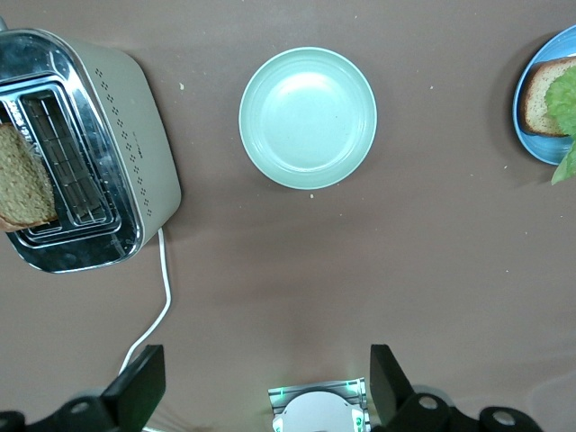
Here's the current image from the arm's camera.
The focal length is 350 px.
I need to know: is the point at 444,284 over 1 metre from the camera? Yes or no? No
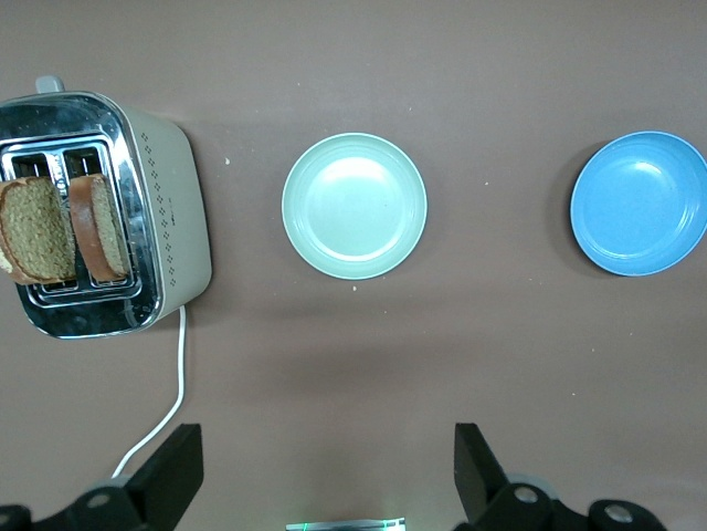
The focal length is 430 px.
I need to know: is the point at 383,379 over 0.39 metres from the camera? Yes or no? Yes
